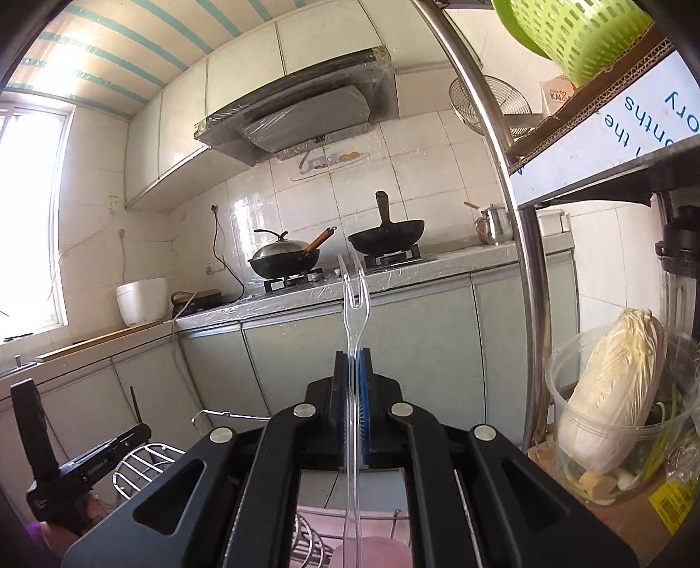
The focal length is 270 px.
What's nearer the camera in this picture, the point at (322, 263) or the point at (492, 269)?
the point at (492, 269)

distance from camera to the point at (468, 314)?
73.6 cm

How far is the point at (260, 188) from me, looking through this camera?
141.5 cm

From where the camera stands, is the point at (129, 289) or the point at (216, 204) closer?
the point at (129, 289)

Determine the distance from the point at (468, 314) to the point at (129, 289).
145.5 cm

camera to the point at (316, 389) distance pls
9.2 cm

